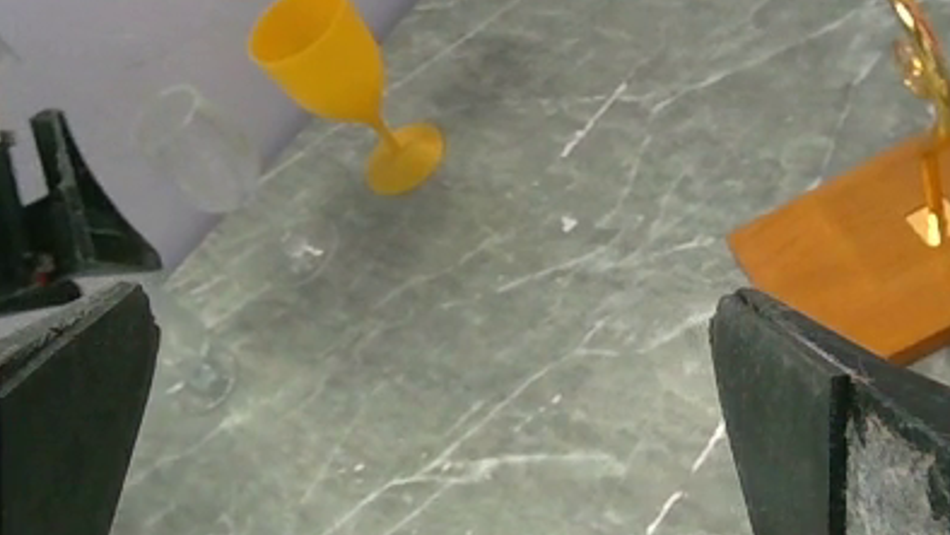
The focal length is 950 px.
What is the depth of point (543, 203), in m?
0.703
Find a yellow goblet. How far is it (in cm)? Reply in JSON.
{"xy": [314, 44], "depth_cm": 66.2}
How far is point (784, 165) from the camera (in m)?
0.629
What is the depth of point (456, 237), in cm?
72.3
